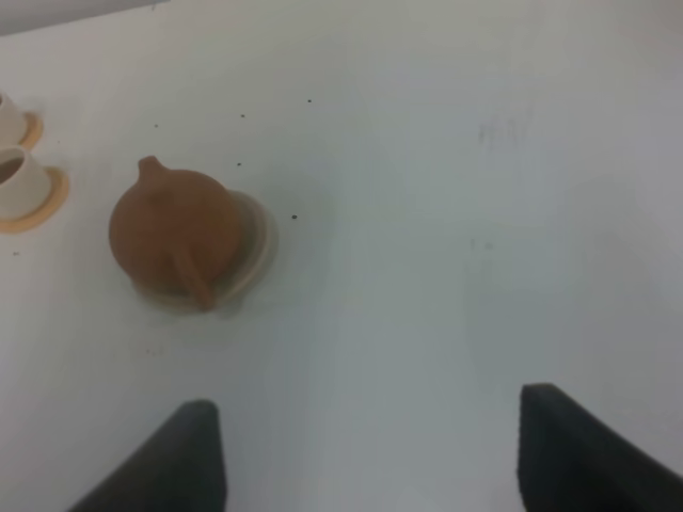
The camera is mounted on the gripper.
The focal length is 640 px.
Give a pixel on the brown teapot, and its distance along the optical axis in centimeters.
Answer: (171, 228), 42 centimeters
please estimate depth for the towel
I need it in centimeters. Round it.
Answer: I don't see the towel anywhere in the frame.
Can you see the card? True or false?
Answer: false
